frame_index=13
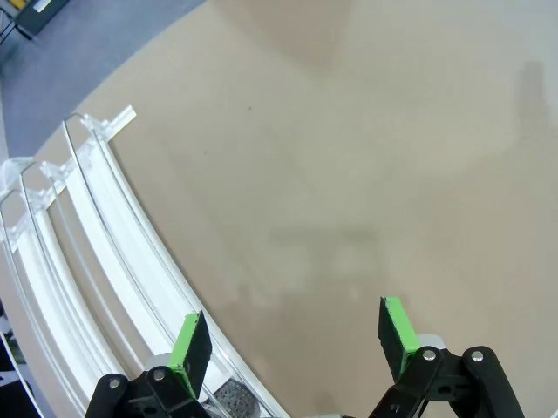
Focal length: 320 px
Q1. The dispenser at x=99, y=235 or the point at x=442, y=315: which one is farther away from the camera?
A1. The dispenser at x=99, y=235.

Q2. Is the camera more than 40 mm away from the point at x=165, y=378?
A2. Yes.

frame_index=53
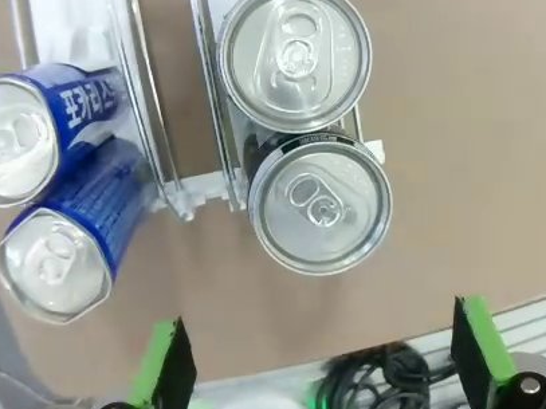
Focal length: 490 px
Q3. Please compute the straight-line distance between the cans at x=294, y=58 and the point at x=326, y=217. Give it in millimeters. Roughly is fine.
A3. 61 mm.

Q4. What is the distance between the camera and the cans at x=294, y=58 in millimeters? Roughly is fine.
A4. 167 mm.

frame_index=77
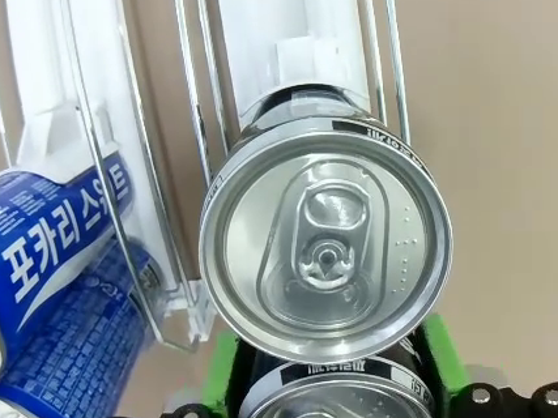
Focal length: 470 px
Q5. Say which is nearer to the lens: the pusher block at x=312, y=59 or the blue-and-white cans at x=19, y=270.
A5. The blue-and-white cans.

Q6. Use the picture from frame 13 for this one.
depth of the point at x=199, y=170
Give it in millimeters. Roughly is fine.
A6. 268 mm.

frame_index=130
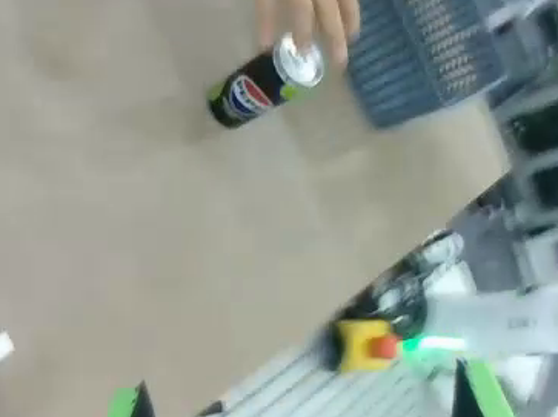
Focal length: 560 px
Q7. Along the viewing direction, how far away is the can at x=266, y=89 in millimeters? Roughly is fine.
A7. 537 mm.

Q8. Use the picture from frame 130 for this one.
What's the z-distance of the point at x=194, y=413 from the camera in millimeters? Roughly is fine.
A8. 539 mm.

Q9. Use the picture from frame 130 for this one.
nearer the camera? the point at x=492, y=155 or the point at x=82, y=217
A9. The point at x=82, y=217.

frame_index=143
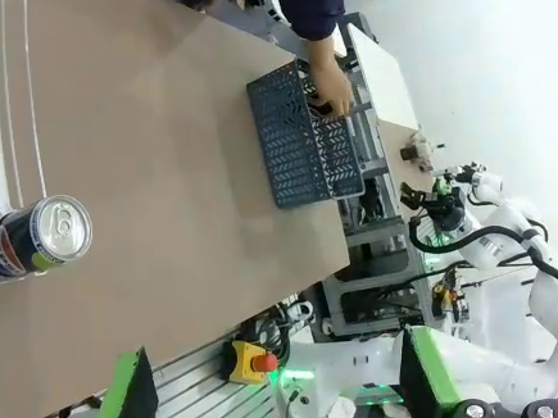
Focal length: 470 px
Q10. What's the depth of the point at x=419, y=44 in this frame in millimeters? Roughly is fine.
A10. 4043 mm.

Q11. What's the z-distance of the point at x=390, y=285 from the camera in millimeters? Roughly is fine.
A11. 2566 mm.

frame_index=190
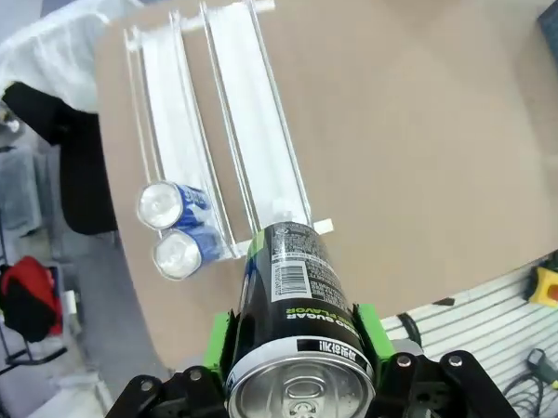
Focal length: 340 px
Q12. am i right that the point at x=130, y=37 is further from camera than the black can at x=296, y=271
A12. Yes.

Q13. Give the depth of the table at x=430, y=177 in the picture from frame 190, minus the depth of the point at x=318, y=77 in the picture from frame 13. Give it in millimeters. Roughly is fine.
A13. 206 mm.

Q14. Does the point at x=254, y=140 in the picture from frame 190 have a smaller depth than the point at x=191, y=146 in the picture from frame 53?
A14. No.

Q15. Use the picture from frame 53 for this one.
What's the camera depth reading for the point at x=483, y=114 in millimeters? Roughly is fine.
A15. 326 mm.

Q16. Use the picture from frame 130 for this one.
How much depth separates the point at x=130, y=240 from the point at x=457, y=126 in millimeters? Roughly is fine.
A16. 376 mm.

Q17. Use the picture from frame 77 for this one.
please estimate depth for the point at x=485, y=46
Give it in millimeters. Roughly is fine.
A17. 217 mm.

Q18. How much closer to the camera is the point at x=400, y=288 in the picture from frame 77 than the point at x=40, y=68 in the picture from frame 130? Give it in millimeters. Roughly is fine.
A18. 407 mm.

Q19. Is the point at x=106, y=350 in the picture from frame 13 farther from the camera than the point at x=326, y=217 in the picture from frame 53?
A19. Yes.

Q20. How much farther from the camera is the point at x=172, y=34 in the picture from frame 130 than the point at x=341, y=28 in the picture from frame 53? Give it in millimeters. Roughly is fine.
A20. 442 mm.

